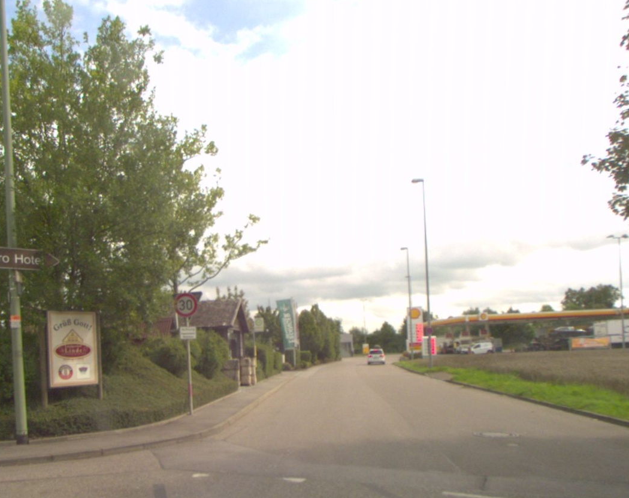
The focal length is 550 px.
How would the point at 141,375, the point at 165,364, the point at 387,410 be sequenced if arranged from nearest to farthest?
the point at 141,375 < the point at 165,364 < the point at 387,410

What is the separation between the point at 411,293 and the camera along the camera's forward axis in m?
60.0

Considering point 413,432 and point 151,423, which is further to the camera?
point 413,432

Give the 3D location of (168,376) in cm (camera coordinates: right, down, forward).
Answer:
(-400, 337, 1394)

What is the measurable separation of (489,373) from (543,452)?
1788cm

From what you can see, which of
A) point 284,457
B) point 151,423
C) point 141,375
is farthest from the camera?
point 141,375

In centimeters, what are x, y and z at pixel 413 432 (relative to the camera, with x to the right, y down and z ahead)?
(202, 388, 1142)

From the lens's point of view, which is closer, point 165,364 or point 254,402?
point 165,364

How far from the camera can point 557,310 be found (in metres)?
84.4

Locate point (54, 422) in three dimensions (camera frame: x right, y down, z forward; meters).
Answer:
(-4.55, 2.93, 8.56)

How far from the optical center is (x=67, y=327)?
931 centimetres

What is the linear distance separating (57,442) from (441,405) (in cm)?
1233

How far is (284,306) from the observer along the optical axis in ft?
166

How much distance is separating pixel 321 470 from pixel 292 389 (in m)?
17.3

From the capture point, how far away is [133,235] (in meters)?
10.2

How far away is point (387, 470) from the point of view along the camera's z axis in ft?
25.6

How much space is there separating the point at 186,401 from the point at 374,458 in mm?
5730

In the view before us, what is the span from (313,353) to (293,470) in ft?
171

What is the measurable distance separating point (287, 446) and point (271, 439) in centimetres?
90

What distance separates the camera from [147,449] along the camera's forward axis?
335 inches

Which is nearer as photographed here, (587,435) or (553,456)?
(553,456)

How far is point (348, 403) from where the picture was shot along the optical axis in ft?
59.4

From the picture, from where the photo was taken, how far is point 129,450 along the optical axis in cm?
838
